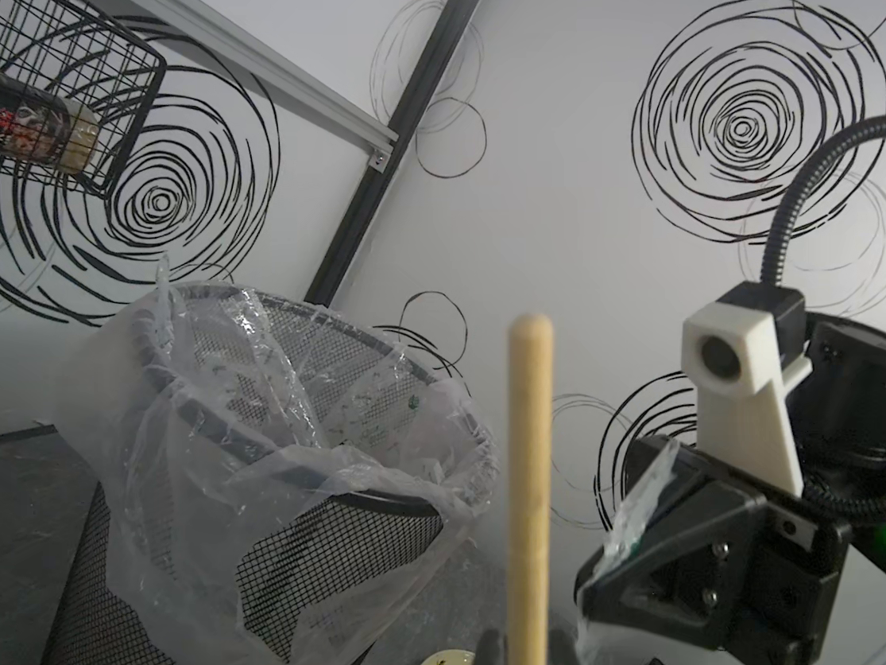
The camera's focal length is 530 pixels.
Operator: What does the packaging at (x=179, y=407) measure across (mm)?
Robot: Approximately 220 millimeters
Operator: which is nearer, the tan stick at (x=528, y=450) or the packaging at (x=179, y=407)
Robot: The tan stick
Operator: Could you tell me how far apart the packaging at (x=179, y=407) and the tan stick at (x=528, y=450) really are (mm)?
Robot: Approximately 237 millimeters
